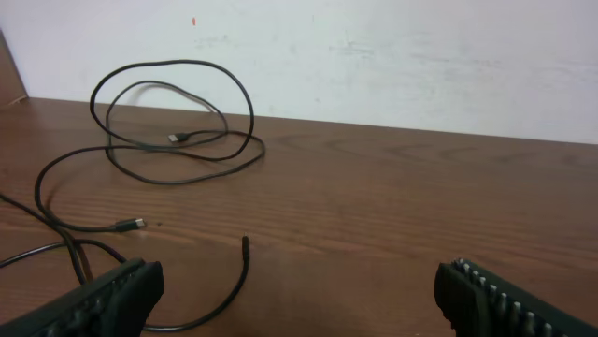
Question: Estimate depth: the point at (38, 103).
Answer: 586 millimetres.

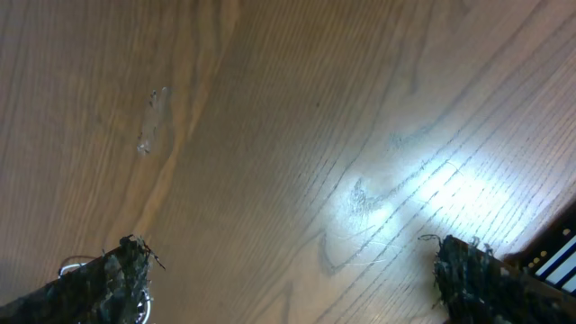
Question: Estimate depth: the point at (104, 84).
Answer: 302 millimetres.

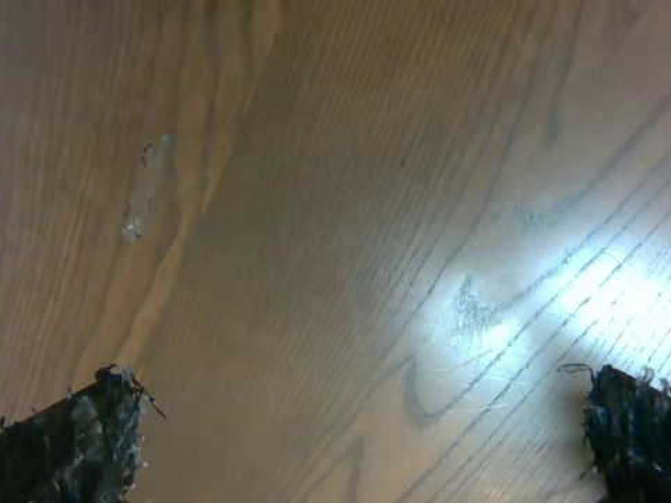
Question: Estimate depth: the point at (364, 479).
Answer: 376 millimetres.

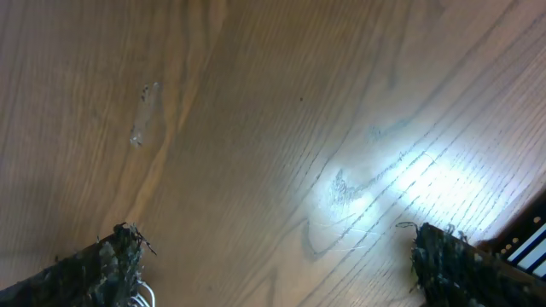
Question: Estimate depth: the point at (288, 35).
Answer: 268 millimetres.

